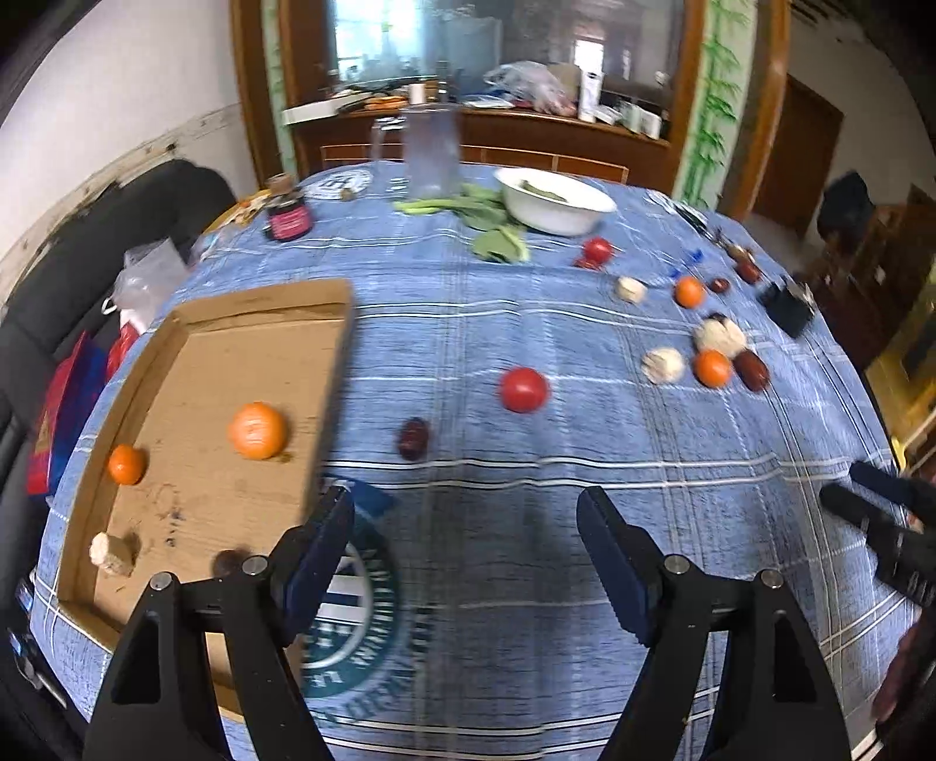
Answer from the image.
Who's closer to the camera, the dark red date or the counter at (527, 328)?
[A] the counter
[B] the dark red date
B
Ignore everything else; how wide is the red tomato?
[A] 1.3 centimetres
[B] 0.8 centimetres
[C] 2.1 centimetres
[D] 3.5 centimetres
D
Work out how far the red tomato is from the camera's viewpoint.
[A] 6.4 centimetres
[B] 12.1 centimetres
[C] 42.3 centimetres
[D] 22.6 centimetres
D
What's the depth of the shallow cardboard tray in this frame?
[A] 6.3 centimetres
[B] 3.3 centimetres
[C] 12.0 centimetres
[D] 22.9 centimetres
D
